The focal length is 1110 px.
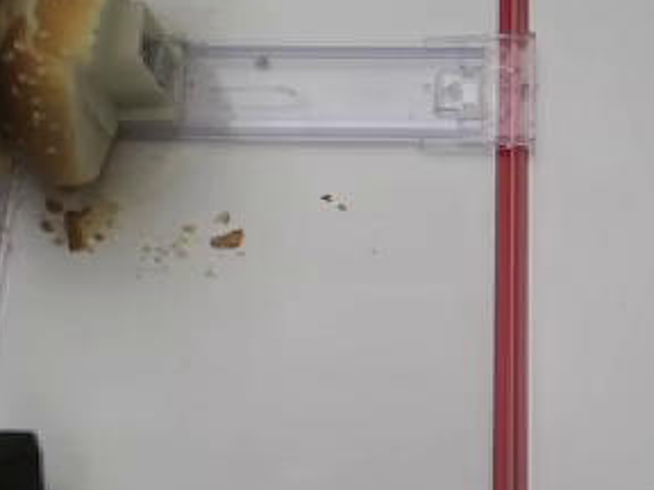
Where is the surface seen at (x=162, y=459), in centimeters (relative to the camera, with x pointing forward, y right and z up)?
(32.7, -4.7, -6.1)

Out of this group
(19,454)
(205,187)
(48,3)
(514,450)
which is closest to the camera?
(19,454)

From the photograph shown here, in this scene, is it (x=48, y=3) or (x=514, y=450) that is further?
(x=514, y=450)

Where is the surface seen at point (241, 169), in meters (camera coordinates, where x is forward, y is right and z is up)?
(0.355, -0.027, 0.024)

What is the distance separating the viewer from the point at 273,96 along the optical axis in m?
0.361

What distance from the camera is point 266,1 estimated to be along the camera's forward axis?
37.3 cm

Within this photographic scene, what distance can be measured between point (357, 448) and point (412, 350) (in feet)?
0.107

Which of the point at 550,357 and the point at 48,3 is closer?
the point at 48,3

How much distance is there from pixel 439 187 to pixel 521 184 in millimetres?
26

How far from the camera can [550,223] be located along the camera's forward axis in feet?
1.104

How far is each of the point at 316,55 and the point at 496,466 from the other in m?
0.144

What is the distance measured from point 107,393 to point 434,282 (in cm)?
10.2

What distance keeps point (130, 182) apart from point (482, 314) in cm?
11.9

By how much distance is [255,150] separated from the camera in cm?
35.6

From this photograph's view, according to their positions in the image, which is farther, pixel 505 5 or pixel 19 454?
pixel 505 5

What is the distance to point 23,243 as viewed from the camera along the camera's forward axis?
1.164ft

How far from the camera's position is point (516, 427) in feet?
1.043

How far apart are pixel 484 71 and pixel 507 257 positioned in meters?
0.064

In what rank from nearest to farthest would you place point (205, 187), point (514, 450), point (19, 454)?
point (19, 454) → point (514, 450) → point (205, 187)

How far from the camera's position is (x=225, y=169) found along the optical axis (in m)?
0.355

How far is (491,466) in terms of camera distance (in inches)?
12.40

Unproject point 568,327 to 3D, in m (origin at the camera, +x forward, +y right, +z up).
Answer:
(0.325, 0.072, -0.025)

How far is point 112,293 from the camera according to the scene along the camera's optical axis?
346 mm
